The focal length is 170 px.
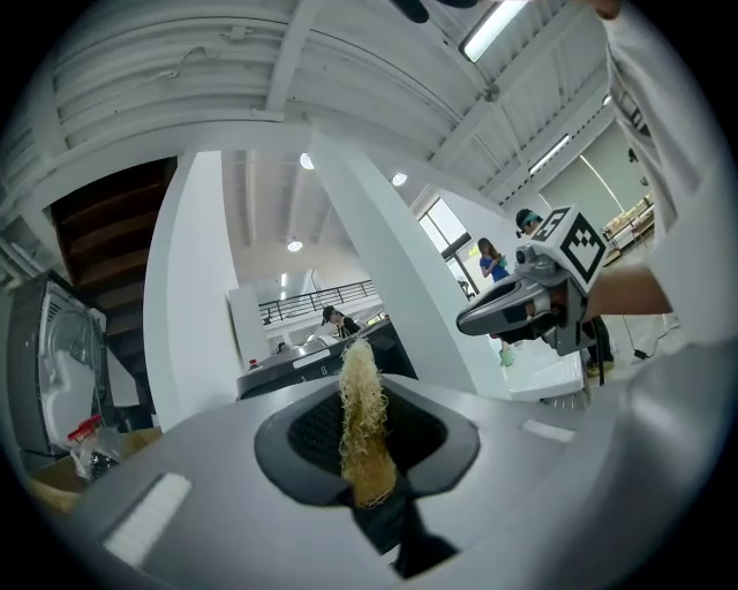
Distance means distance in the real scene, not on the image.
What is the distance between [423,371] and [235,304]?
164.8 centimetres

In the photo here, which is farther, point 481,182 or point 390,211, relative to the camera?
point 481,182

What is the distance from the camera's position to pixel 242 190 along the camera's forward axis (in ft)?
10.360

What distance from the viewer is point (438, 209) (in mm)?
5799

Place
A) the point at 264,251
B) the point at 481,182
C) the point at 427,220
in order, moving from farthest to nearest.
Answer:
the point at 427,220 → the point at 264,251 → the point at 481,182

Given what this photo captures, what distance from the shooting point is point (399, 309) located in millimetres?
658

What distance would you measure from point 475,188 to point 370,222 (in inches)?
138.52

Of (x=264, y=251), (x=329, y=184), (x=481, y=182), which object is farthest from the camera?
(x=264, y=251)

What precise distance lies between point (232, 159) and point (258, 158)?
0.544 m

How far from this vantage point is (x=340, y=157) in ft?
2.418

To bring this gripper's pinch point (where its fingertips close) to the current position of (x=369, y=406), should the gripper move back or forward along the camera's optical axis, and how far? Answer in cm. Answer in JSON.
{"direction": "back", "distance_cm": 2.7}

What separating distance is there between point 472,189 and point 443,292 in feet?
10.521

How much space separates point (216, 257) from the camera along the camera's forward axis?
122.3 centimetres

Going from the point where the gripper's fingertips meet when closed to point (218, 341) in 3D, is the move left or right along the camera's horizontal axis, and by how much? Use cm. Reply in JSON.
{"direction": "left", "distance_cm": 84.9}

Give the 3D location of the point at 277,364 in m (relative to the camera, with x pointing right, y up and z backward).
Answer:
(-0.271, -0.225, -0.482)

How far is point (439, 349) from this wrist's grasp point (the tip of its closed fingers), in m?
0.510

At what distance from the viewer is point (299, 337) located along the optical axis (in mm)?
5445

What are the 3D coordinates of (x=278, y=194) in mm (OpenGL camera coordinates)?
(-2138, 2430, -3714)

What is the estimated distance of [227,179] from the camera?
2.707 m

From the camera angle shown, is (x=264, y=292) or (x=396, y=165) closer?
(x=396, y=165)

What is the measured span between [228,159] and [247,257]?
286.4 cm

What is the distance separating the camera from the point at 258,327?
142.3 centimetres

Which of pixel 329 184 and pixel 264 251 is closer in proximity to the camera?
pixel 329 184

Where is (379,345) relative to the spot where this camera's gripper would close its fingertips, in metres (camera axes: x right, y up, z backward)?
(0.078, -0.255, -0.871)

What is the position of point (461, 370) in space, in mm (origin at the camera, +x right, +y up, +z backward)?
(302, -246, -476)

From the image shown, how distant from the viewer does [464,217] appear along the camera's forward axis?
5.068 metres

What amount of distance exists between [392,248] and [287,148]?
1105mm
